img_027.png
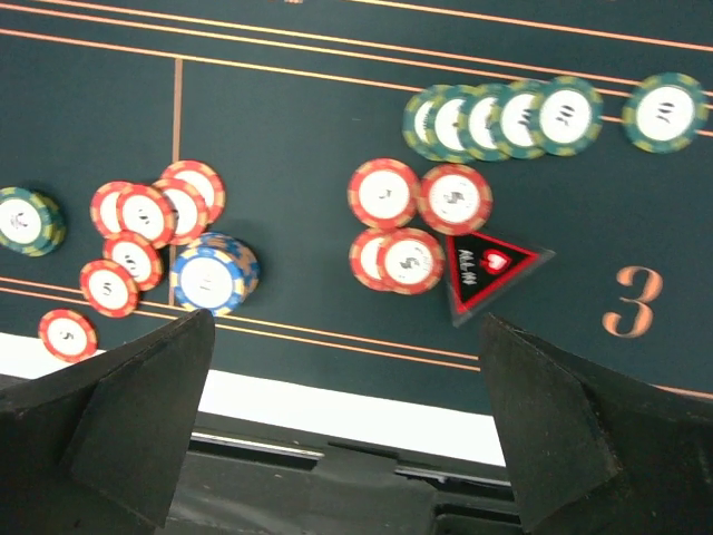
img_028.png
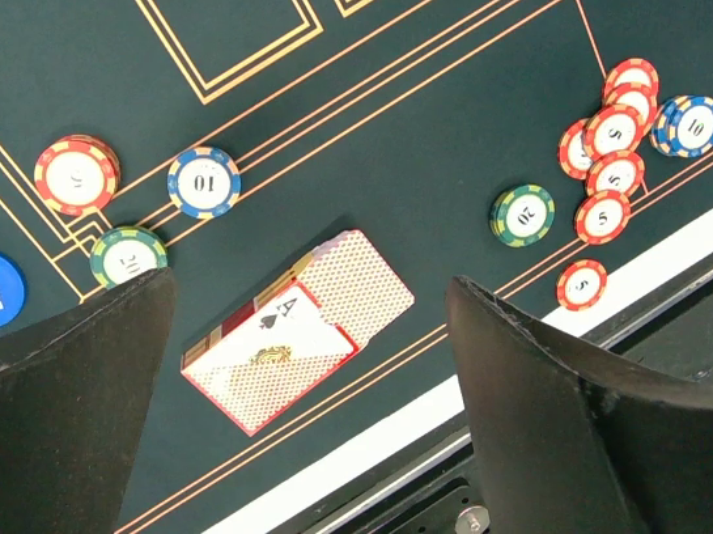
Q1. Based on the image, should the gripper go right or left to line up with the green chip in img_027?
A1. Right

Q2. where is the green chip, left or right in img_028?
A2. Left

